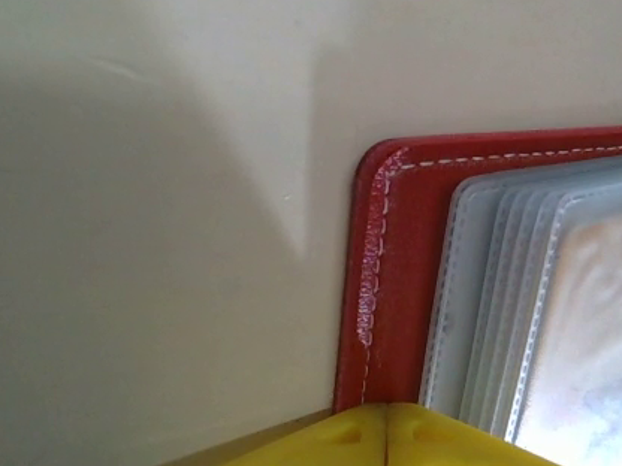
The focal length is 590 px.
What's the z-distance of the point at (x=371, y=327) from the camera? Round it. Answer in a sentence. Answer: The camera is separated from the point at (x=371, y=327) by 3 inches.
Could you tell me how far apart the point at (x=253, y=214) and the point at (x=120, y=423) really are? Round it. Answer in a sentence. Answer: In the real scene, the point at (x=253, y=214) and the point at (x=120, y=423) are separated by 1 inch, point to point.
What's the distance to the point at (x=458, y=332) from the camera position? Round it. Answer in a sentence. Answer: By my estimate, the point at (x=458, y=332) is 3 inches from the camera.
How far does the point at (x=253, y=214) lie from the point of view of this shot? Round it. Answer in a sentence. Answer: The point at (x=253, y=214) has a depth from the camera of 3 inches.
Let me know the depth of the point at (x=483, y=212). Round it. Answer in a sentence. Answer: Looking through the camera, the point at (x=483, y=212) is about 3 inches away.
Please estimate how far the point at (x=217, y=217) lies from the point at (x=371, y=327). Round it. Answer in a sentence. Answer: Measured in 3D, the distance from the point at (x=217, y=217) to the point at (x=371, y=327) is 1 inch.
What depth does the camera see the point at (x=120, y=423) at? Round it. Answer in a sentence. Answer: The point at (x=120, y=423) appears at a camera distance of 3 inches.
